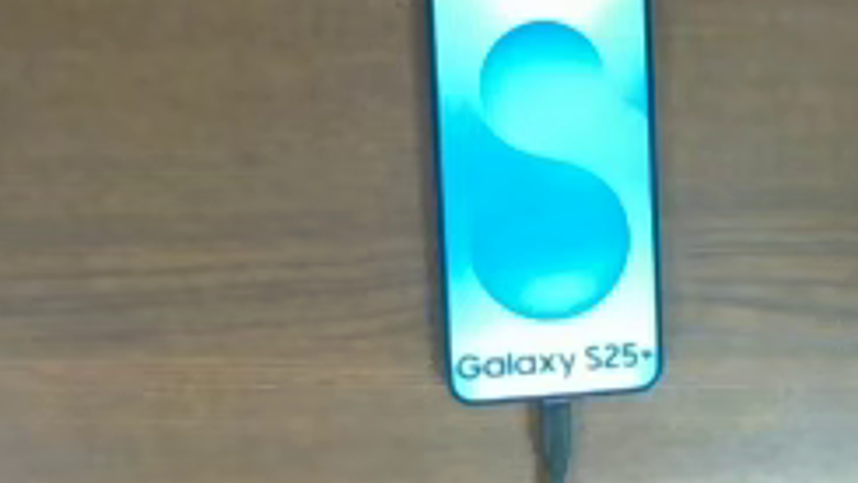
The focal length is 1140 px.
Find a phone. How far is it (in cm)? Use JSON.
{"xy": [537, 1], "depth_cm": 38.5}
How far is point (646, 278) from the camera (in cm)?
39.7
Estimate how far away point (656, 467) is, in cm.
41.0
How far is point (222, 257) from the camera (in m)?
0.388
